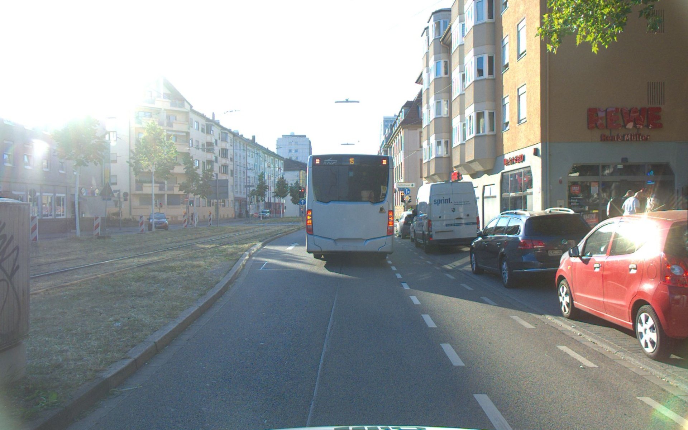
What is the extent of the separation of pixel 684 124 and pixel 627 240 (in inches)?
787

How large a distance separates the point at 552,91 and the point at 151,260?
16.4 metres

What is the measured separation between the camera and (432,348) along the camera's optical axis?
6.67 m

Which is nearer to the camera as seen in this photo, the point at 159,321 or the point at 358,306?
the point at 159,321

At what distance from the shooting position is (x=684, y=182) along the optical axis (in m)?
23.6

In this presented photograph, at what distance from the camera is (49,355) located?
559cm

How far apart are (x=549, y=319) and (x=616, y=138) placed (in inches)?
681

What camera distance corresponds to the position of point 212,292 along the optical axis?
33.4 ft

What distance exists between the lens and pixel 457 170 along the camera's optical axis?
118 feet

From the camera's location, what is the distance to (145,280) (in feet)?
39.1

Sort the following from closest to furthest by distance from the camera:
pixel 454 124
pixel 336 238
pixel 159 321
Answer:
pixel 159 321
pixel 336 238
pixel 454 124

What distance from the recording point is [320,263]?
17432mm

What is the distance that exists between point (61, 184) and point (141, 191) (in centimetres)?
2965

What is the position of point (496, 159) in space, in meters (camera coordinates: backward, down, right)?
(-30.15, -2.57, 7.63)

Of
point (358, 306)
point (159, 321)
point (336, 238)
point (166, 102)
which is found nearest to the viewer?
point (159, 321)

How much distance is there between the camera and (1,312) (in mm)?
4287

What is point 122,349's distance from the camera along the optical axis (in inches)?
234

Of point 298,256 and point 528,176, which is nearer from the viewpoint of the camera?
point 298,256

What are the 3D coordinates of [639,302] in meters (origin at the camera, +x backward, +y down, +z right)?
(-6.32, 0.95, 3.17)

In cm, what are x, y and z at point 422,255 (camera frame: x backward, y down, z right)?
(-2070, 151, 261)

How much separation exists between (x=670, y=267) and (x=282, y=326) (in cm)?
472

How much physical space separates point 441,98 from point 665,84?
20.1 metres

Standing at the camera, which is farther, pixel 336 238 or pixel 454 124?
pixel 454 124
